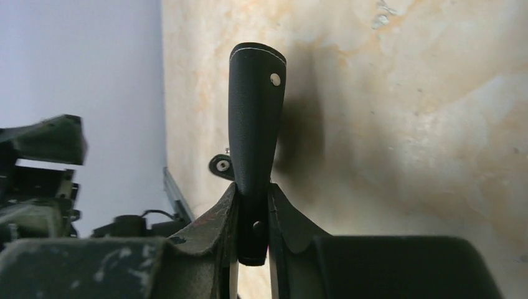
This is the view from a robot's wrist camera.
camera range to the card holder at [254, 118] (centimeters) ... 13.2
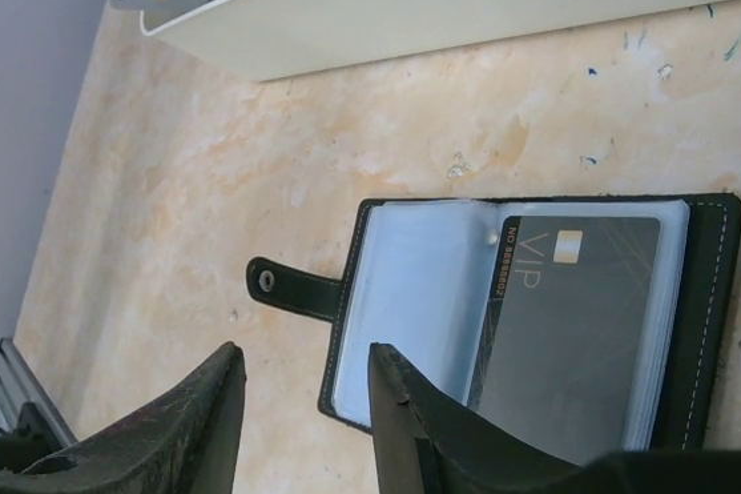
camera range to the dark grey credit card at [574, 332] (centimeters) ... 18.2
